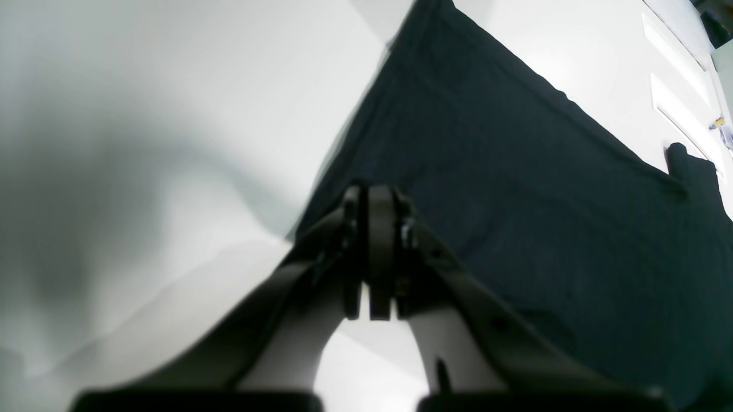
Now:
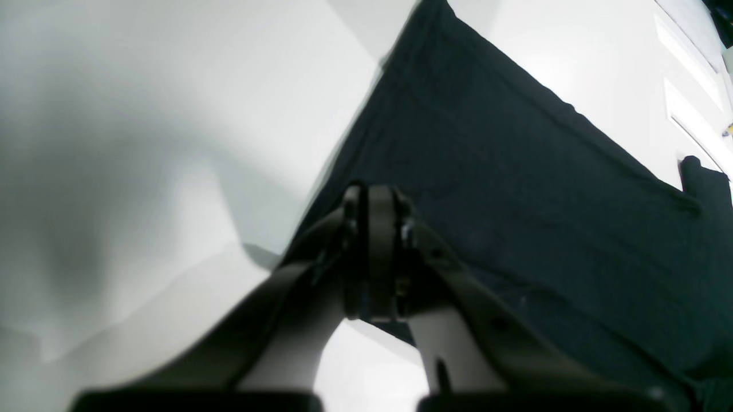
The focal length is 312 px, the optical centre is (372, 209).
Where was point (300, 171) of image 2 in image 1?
[315, 138]
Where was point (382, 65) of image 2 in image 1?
[389, 47]
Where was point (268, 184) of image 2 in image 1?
[286, 147]
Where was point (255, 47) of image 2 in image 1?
[273, 27]
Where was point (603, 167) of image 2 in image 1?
[594, 150]
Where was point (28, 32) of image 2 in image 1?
out of view
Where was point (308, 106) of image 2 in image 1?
[321, 81]
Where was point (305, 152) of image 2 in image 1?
[319, 121]
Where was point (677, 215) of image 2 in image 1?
[664, 197]
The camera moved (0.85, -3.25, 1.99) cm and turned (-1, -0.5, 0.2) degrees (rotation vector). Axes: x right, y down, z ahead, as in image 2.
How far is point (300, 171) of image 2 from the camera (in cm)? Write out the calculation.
In image 1: (315, 138)
Lens distortion: small
Corrected for the turn = (315, 138) rotated by (1, 0.5, -0.2) degrees = (317, 133)
Disparity in y = 133 - 171 = -38 px
Pixels from centre = 133 - 209 = -76 px
Depth = (focal length · move down - pixels from centre · move ahead) / disparity = (312 · (-3.25) - (-76) · 1.99) / (-38) = (-1014 - (-151.24)) / (-38) = -862.76 / (-38) = 22.7 cm
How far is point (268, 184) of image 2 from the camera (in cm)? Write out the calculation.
In image 1: (286, 147)
Lens distortion: small
Corrected for the turn = (286, 147) rotated by (1, 0.5, -0.2) degrees = (288, 142)
Disparity in y = 142 - 184 = -42 px
Pixels from centre = 142 - 209 = -67 px
Depth = (focal length · move down - pixels from centre · move ahead) / disparity = (312 · (-3.25) - (-67) · 1.99) / (-42) = (-1014 - (-133.33)) / (-42) = -880.67 / (-42) = 21.0 cm
